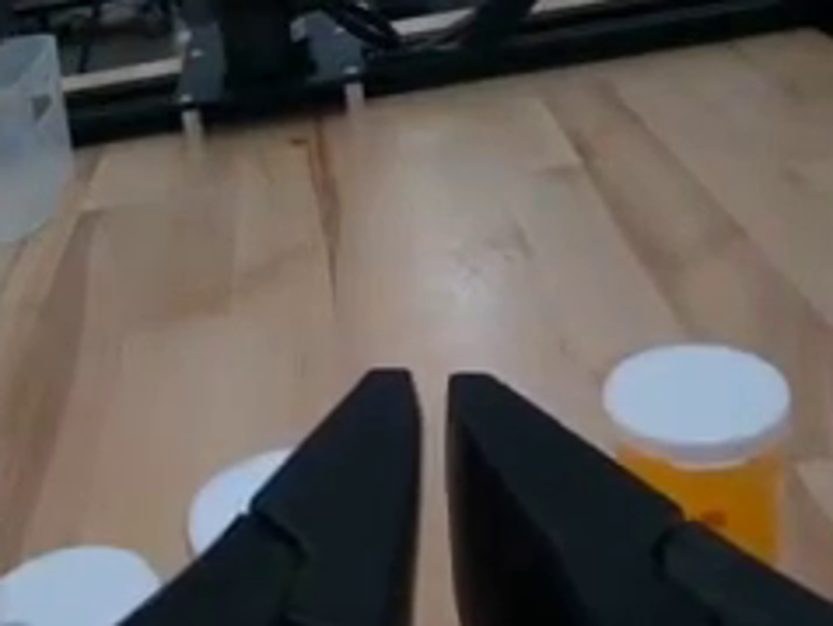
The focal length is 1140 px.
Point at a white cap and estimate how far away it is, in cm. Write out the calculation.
Pixel: (698, 400)
Edges: (607, 407), (789, 407)
Size in the image = 789 − 607 = 182 px
True size ≈ 4.4 cm
Depth = focal length × true size ÷ size in the image = 1140 × 4.4 ÷ 182 = 27.6 cm
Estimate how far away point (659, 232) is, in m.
0.52
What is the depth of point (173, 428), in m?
0.43
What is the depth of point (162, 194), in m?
0.65
